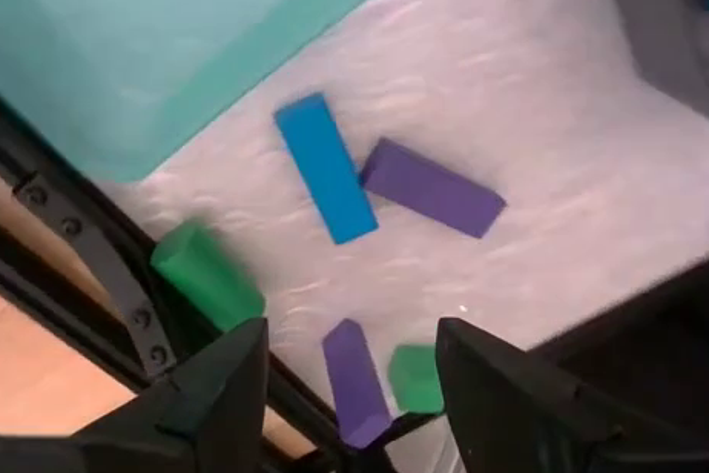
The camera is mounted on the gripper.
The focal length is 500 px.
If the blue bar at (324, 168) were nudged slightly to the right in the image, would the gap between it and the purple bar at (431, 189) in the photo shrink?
yes
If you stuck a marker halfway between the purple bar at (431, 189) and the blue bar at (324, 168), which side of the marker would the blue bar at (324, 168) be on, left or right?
left
